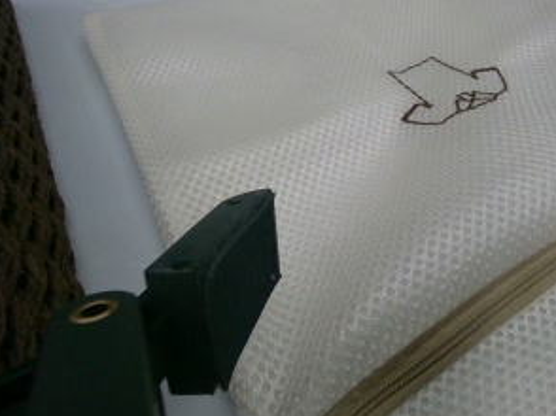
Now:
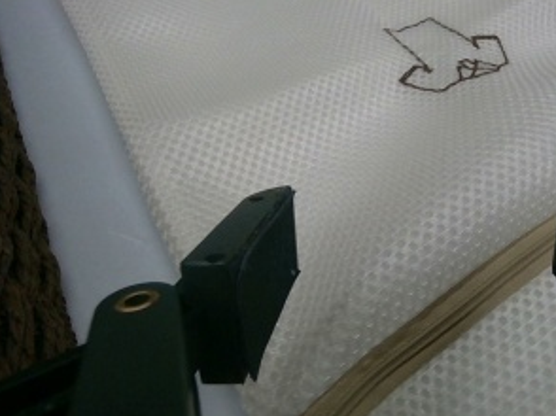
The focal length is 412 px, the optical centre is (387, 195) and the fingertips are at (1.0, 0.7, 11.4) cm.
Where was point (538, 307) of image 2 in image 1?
[543, 323]
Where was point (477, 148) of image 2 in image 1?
[475, 177]
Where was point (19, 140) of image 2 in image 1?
[51, 177]
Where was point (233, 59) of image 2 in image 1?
[245, 102]
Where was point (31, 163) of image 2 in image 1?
[61, 198]
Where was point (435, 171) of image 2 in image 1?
[434, 205]
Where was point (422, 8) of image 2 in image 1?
[424, 49]
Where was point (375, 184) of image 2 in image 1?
[376, 219]
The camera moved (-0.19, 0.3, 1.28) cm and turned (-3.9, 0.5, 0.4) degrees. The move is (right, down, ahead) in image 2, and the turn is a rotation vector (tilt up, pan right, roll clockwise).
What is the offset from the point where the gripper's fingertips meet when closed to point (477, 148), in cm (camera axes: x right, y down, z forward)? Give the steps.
Match in image 1: (475, 177)
Lens distortion: small
With the camera's turn undone = (475, 177) rotated by (3.9, -0.5, -0.4) degrees = (471, 148)
Shift in x = 471 - 477 = -6 px, too small to triangulate
Depth by eye ≈ 16.3 cm
Right of the camera = (x - centre x) × depth / focal length = (477 - 387) × 16.3 / 412 = 3.6 cm
Down from the camera = (y - centre y) × depth / focal length = (148 - 195) × 16.3 / 412 = -1.9 cm
From the fingertips = (right, down, depth) - fingertips = (3.6, -1.9, 16.3) - (1.0, 0.7, 11.4) = (2.6, -2.6, 4.9) cm
Between the fingers? no
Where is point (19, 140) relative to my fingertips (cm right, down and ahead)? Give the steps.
Match in image 1: (51, 177)
Lens distortion: small
With the camera's turn undone = (51, 177) rotated by (3.9, -0.5, -0.4) degrees = (43, 151)
Shift in x = 43 - 19 = 24 px
Pixels from centre = 43 - 387 = -344 px
Depth = (focal length × move right - pixels from centre × move ahead) / shift = (412 × (-0.19) - (-344) × 1.28) / 24 = (-78.28 - (-440.32)) / 24 = 362.04 / 24 = 15.1 cm
Right of the camera ≈ -13.7 cm
Down from the camera ≈ -2.0 cm
From the fingertips = (right, down, depth) - fingertips = (-13.7, -2.0, 15.1) - (1.0, 0.7, 11.4) = (-14.7, -2.7, 3.7) cm
Between the fingers? no
